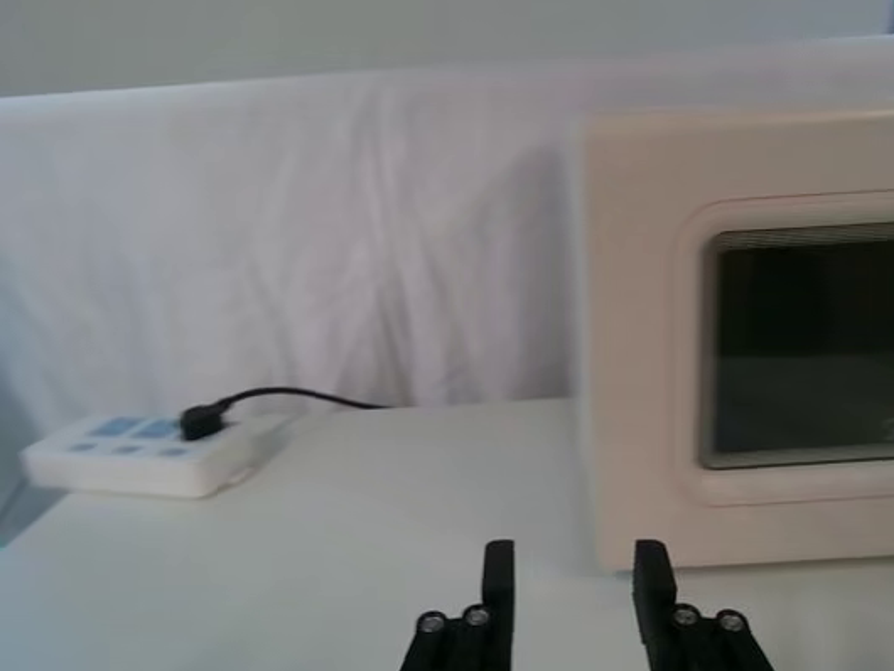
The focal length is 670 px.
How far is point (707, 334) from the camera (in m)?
0.320
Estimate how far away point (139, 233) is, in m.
0.647
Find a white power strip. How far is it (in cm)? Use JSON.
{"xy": [105, 454], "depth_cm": 51.2}
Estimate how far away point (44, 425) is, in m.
0.730
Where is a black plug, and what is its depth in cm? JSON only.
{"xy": [203, 420], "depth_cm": 52.8}
